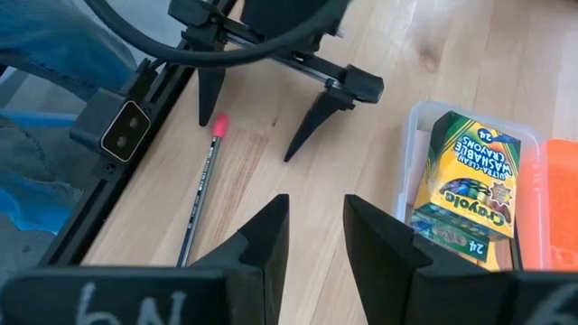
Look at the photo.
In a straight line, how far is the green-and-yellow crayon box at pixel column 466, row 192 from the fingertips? The distance from the fingertips to the green-and-yellow crayon box is 7.6 inches.
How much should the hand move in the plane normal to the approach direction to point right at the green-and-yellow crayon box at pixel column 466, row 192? To line the gripper up with the green-and-yellow crayon box at pixel column 466, row 192 in its own frame, it should move 5.4 inches right and 2.1 inches down.
